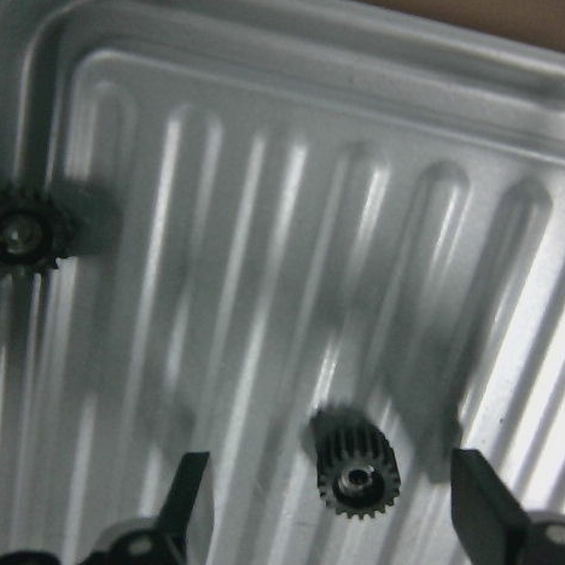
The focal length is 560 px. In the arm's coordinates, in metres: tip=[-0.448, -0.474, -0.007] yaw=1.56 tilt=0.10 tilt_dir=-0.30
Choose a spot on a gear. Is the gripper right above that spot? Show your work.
Gear: at (18, 232)
Spot straight below the gripper: (329, 477)
Gap right in the image ~ -0.071 m
Gap up in the image ~ 0.074 m
Image right, in the arm's axes = (cos(yaw), sin(yaw)) = (cos(1.56), sin(1.56)) = (0.011, 1.000)
Image up, in the arm's axes = (-sin(yaw), cos(yaw)) = (-1.000, 0.011)
Move = gap right * image right + gap up * image up = -0.071 * (0.011, 1.000) + 0.074 * (-1.000, 0.011) = (-0.075, -0.070) m
New position = tip + move = (-0.448, -0.474) + (-0.075, -0.070) = (-0.523, -0.544) m
Distance to move = sqrt((-0.075)**2 + (-0.070)**2) = 0.103 m
Lined up (within 0.02 m)? 0.103 >= 0.02, so no
